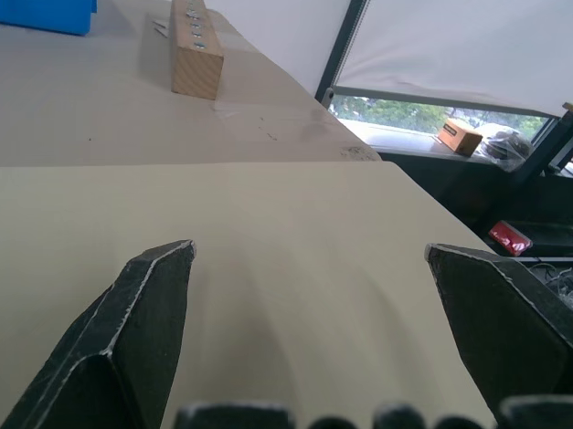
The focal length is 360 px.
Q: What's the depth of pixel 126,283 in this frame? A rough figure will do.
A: 7 cm
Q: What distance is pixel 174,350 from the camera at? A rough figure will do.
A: 8 cm
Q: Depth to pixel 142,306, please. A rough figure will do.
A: 7 cm
